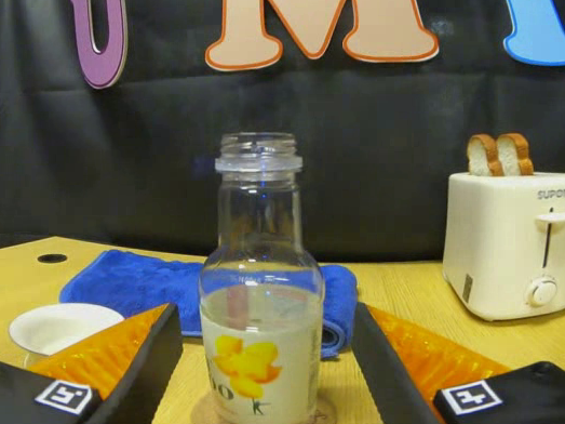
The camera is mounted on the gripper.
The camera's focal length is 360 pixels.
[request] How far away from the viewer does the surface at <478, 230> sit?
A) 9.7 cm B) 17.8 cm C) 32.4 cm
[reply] C
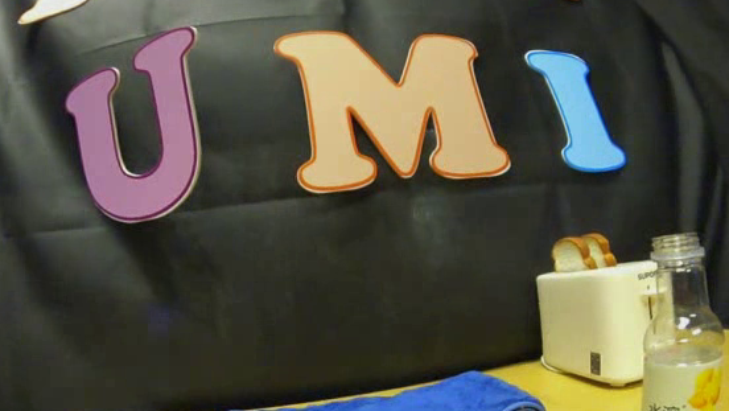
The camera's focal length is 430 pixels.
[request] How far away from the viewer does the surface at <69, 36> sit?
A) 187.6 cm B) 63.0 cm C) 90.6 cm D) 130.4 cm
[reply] B
